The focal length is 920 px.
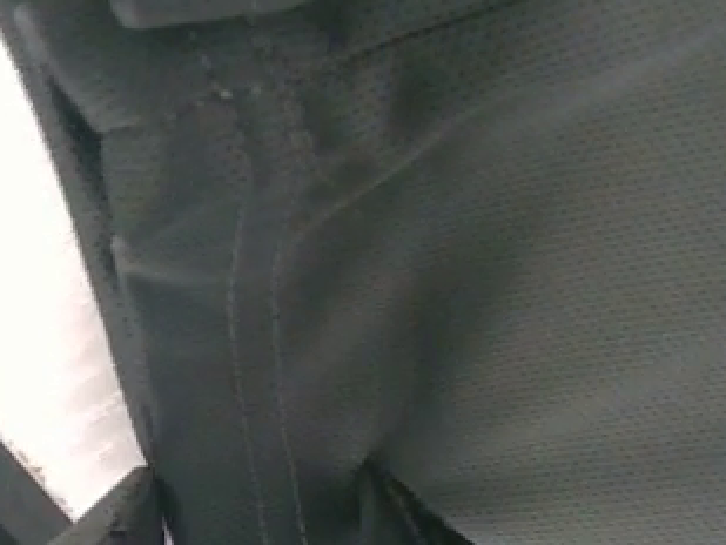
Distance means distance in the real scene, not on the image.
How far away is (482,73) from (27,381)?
0.263ft

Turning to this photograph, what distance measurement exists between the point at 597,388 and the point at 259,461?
0.05m

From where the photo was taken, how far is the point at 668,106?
0.13m

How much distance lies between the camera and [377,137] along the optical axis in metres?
0.12

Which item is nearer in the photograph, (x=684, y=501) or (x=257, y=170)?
(x=257, y=170)

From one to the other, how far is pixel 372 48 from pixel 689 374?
2.77 inches

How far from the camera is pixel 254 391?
12.9cm

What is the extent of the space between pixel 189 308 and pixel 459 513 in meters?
0.06

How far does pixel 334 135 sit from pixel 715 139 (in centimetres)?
5.1

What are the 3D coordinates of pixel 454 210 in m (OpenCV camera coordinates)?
(0.012, -0.008, 0.130)

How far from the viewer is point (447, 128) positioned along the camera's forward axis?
12.2 cm

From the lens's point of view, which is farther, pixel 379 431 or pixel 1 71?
pixel 379 431

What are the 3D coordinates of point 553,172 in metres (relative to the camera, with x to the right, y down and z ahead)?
(0.025, -0.013, 0.129)

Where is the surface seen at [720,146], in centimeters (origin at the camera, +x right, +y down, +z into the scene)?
(4.7, -1.6, 12.9)

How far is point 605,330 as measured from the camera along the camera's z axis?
137 mm

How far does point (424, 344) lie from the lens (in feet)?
0.45

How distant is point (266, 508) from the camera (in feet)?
0.44

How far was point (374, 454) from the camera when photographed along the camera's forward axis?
0.465 ft

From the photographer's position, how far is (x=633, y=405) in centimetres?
14.4

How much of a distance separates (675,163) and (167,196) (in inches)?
2.65
